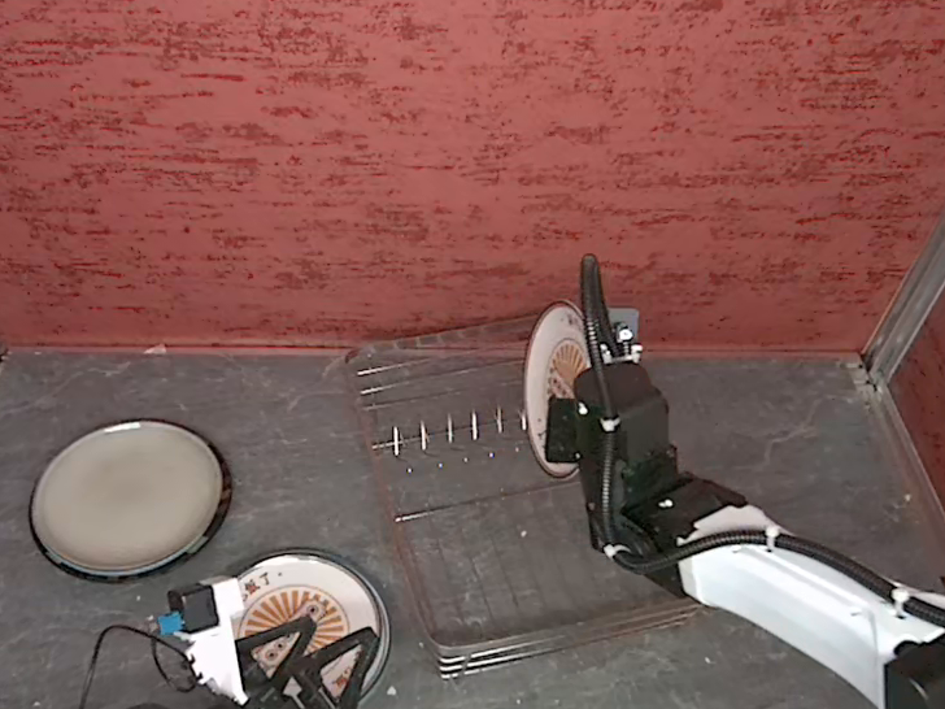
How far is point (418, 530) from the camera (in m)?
1.06
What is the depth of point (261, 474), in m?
1.12
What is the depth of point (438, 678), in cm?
93.4
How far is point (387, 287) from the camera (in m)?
1.20
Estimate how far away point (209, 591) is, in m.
0.69
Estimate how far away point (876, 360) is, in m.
1.27
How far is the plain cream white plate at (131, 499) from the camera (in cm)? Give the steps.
Edges: (31, 499), (231, 499)
Actual size ≈ 22.1 cm
Apparent size = 231 − 31 = 200 px
Focal length ≈ 940 px
Depth = focal length × actual size ÷ apparent size = 940 × 22.1 ÷ 200 = 103.9 cm
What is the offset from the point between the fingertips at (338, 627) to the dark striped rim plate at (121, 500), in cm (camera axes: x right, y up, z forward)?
-26.0, 8.7, 28.8
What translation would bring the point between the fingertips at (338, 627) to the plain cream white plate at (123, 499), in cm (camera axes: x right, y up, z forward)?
-25.8, 8.8, 28.9
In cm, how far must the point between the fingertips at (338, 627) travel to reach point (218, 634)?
11.3
